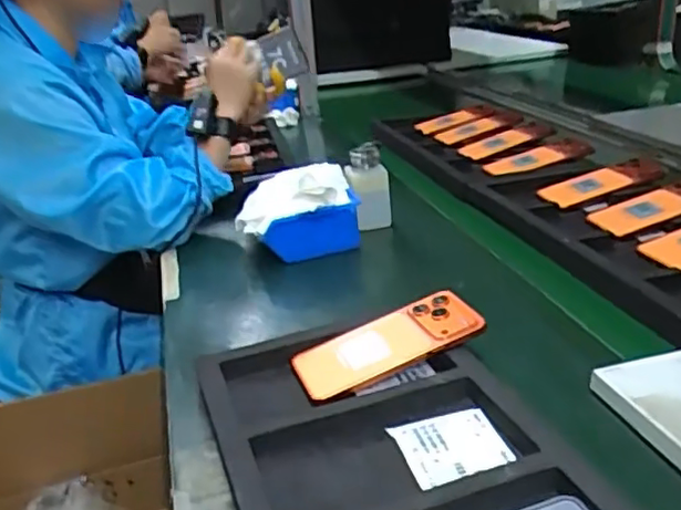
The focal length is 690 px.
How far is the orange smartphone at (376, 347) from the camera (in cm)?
60.5
